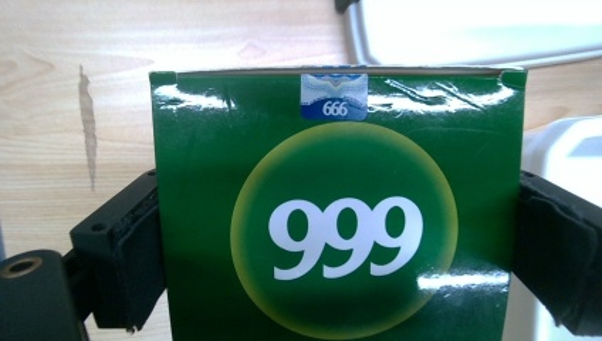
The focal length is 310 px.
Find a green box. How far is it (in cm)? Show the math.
Pixel: (337, 171)
Edge pixels: (161, 204), (513, 204)
Span in pixels = 513 - 161 = 352 px
Actual span ≈ 8.4 cm
Depth = focal length * actual span / span in pixels = 310 * 8.4 / 352 = 7.4 cm
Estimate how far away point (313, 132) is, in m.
0.068
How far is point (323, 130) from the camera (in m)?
0.068
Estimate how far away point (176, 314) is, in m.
0.075
